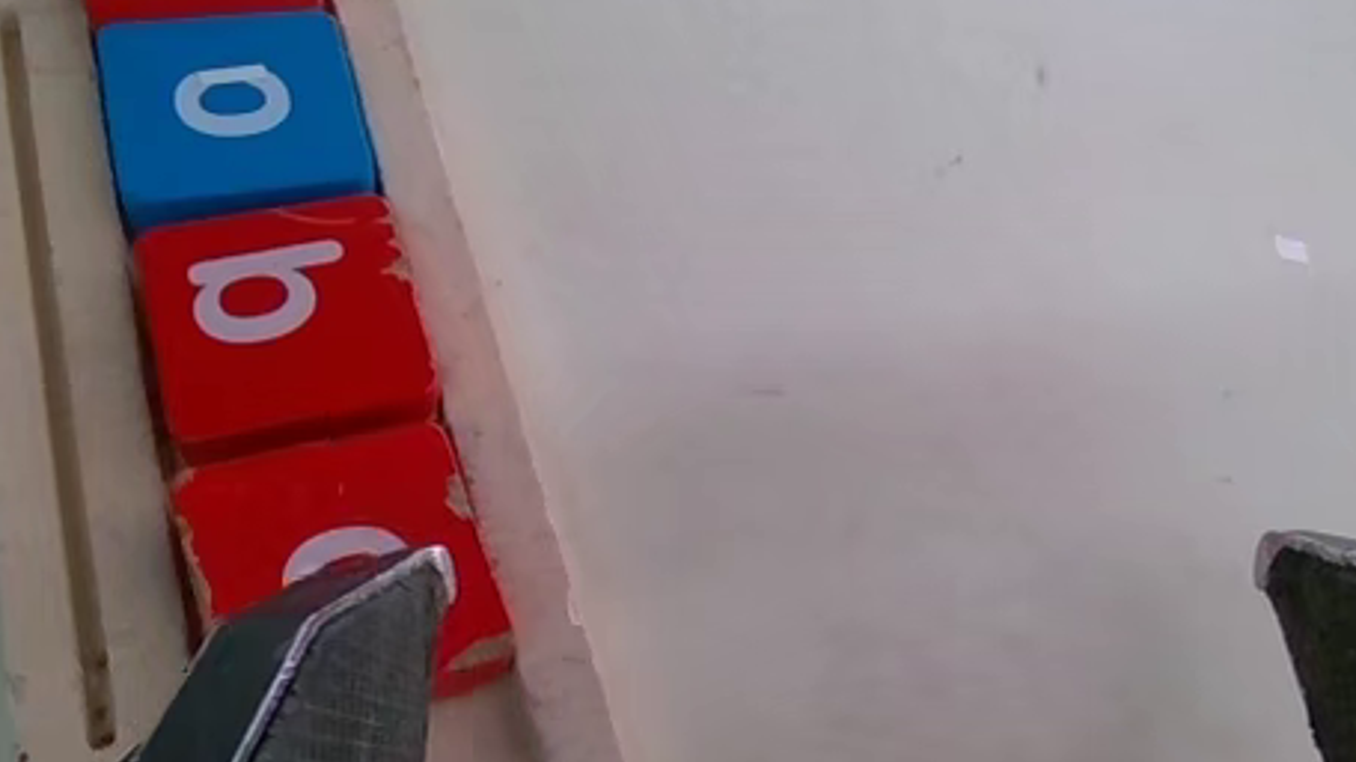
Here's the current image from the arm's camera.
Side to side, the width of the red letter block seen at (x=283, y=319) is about 3.0 cm.
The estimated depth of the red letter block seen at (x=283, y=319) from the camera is 13.7 cm.
